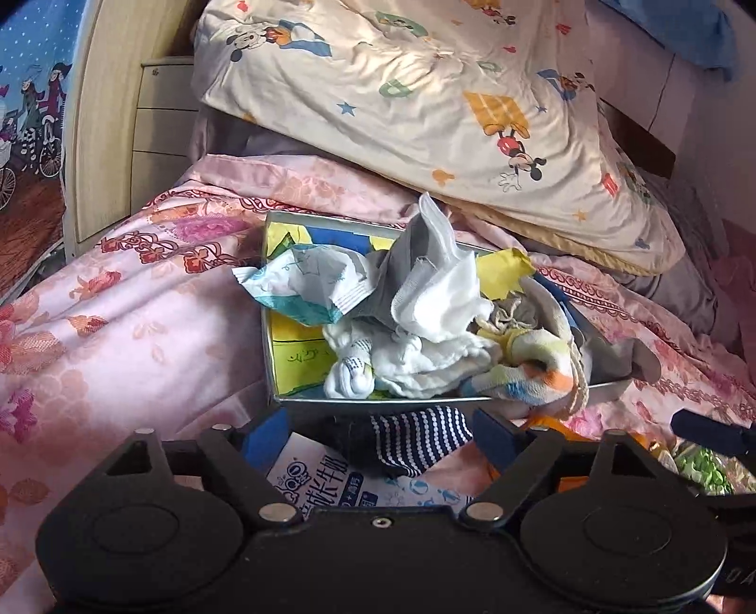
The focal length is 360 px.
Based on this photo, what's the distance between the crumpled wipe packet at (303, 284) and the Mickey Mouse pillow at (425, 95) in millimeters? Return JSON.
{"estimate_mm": 450}
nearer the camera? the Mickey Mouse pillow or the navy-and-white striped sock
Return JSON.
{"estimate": "navy-and-white striped sock"}
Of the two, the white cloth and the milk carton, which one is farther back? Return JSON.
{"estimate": "white cloth"}
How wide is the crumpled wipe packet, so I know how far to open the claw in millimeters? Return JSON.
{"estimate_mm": 52}
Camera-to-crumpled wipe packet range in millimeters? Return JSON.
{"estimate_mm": 220}
